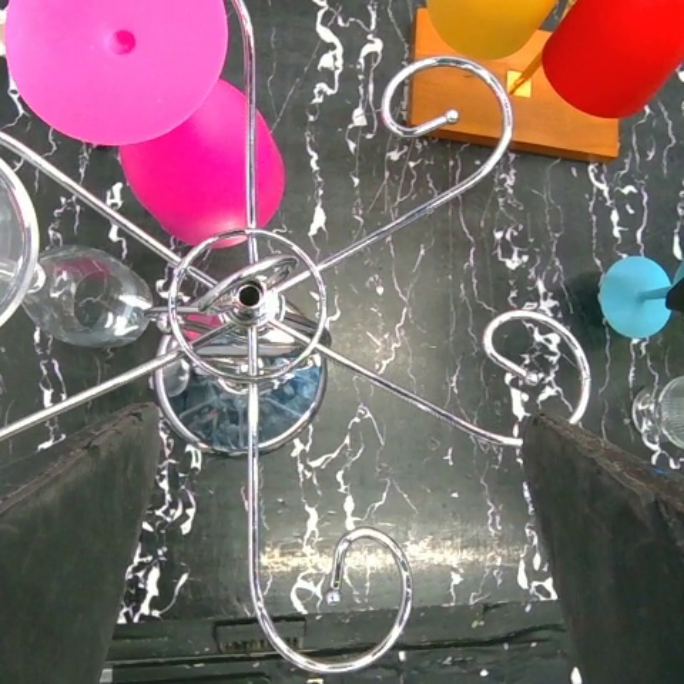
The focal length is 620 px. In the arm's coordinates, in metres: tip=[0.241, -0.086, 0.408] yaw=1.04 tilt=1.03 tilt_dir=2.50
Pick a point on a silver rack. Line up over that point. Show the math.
Silver rack: at (247, 297)
Going straight down, the gripper lands at: (258, 430)
Gap right in the image ≈ -0.021 m
Gap up in the image ≈ 0.044 m
Image right, in the arm's axes = (cos(yaw), sin(yaw)) = (cos(1.04), sin(1.04)) = (0.506, 0.862)
Image up, in the arm's axes = (-sin(yaw), cos(yaw)) = (-0.862, 0.506)
Move = gap right × image right + gap up × image up = -0.021 × (0.506, 0.862) + 0.044 × (-0.862, 0.506) = (-0.049, 0.004) m
New position = tip + move = (0.241, -0.086) + (-0.049, 0.004) = (0.192, -0.082) m
Length of the move = √((-0.049)² + 0.004²) = 0.049 m
Lined up before the move (within 0.02 m)? 0.049 ≥ 0.02, so no
